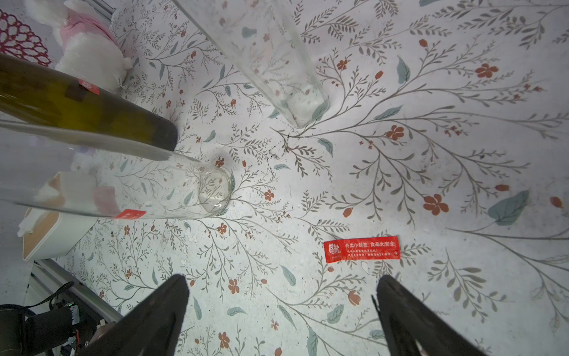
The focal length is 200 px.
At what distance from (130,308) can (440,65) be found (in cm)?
57.1

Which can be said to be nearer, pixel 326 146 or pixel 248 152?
pixel 326 146

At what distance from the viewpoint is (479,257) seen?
0.563 ft

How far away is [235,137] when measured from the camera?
12.54 inches

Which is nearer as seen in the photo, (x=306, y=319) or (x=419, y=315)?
(x=419, y=315)

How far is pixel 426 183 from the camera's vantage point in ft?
0.647

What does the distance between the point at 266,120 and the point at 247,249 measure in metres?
0.174

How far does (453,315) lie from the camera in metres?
0.172

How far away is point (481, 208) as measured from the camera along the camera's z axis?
17.6 cm

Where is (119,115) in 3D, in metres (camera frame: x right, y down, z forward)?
(-0.243, -0.082, 0.297)

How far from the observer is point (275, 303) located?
0.243 metres

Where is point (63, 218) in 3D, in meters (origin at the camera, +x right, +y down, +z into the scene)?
(-0.448, 0.084, 0.407)

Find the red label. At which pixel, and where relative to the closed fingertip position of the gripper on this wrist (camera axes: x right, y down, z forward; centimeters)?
(362, 249), offset (8.5, 2.5, 11.7)

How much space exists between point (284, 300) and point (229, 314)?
0.086m

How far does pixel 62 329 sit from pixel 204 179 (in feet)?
1.428

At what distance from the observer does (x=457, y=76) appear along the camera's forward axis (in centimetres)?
20.1

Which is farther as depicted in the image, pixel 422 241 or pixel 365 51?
pixel 365 51

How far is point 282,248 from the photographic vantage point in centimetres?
25.1
